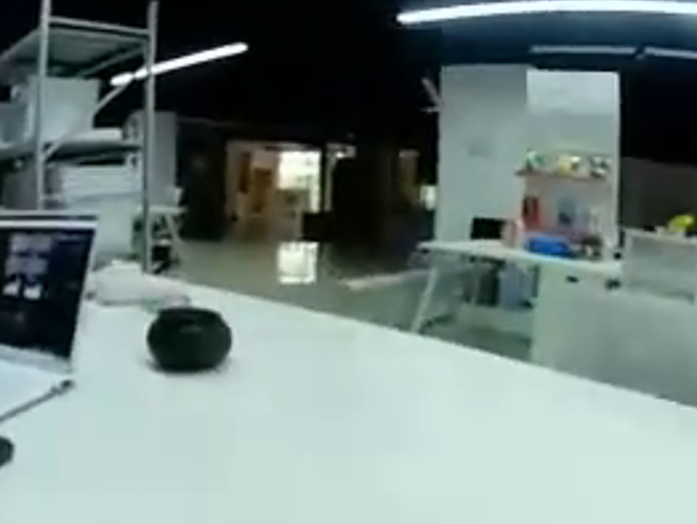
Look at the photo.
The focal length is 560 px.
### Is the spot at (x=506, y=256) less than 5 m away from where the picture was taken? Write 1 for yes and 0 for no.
1

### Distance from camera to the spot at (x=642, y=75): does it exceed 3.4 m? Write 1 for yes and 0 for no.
1

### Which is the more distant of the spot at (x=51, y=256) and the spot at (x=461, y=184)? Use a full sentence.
Of the spot at (x=51, y=256) and the spot at (x=461, y=184), the one with the larger depth is the spot at (x=461, y=184).

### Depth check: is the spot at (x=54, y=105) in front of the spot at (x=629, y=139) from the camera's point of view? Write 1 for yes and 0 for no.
1

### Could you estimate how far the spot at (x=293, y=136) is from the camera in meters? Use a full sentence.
As far as I can tell, the spot at (x=293, y=136) is 5.60 m from the camera.

